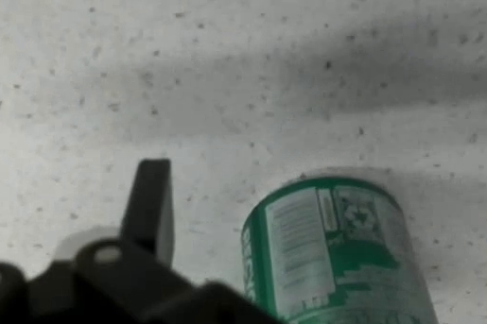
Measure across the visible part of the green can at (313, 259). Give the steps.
Physical size: about 5.4 cm
Endpoints: (242, 265), (414, 252)
Size in pixels = sqrt((414 - 242)^2 + (265 - 252)^2) = 172 px
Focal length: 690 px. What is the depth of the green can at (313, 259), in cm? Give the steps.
Depth = focal length * physical size / size in pixels = 690 * 5.4 / 172 = 21.7 cm
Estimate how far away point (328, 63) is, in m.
0.201
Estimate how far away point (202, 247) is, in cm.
25.2
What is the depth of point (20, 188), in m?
0.228
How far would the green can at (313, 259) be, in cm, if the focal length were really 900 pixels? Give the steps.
Depth = focal length * physical size / size in pixels = 900 * 5.4 / 172 = 28.3 cm
